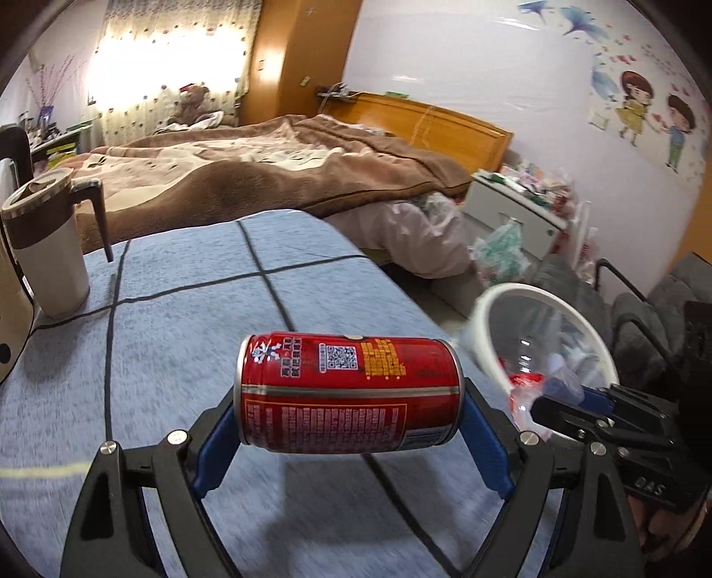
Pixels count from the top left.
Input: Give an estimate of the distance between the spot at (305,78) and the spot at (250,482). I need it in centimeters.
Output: 228.3 cm
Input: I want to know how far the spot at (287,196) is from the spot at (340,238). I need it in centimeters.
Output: 23.9 cm
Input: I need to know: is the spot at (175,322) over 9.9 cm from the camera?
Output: Yes
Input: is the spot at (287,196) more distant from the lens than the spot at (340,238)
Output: Yes
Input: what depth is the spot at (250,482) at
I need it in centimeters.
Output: 12.6 cm
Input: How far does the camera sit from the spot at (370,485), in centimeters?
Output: 14.0 cm
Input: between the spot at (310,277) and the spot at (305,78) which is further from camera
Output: The spot at (305,78)
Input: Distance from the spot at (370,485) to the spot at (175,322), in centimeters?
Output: 19.6 cm
